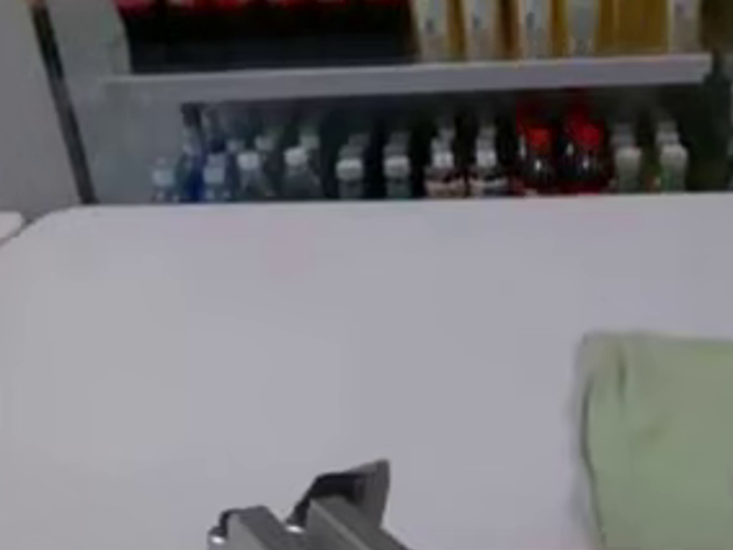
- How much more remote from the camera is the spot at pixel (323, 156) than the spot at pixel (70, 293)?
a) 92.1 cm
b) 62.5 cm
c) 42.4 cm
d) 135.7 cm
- a)
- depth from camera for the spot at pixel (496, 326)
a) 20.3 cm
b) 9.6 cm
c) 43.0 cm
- c)
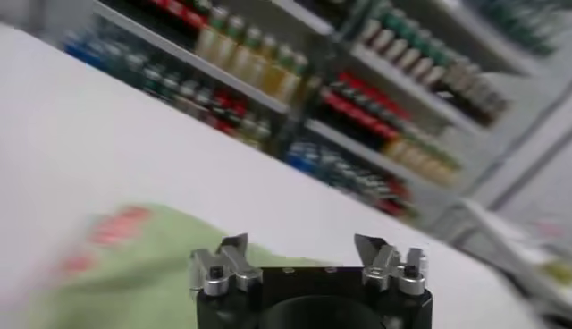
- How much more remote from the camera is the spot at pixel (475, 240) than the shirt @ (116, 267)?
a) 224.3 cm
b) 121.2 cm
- a)
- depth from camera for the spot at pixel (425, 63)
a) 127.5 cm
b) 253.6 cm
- a)
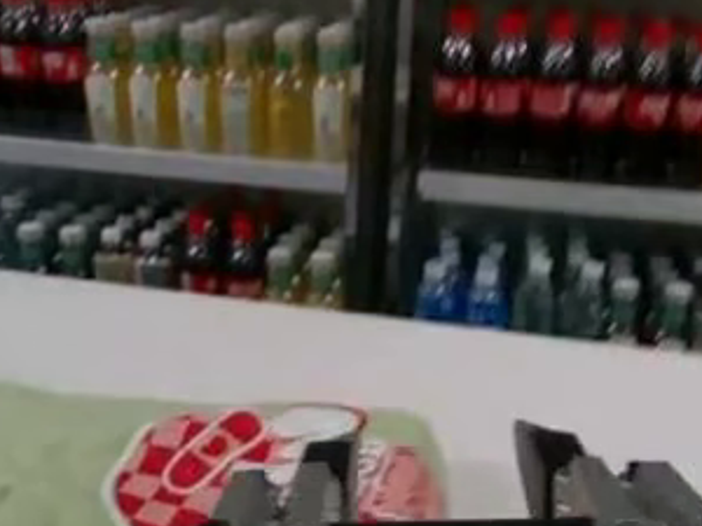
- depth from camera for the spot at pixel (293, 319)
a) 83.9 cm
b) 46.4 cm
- b)
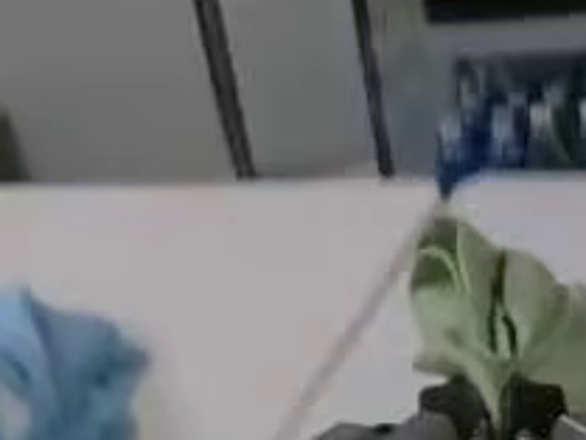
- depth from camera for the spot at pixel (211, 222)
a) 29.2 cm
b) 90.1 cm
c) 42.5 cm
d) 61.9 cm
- d)
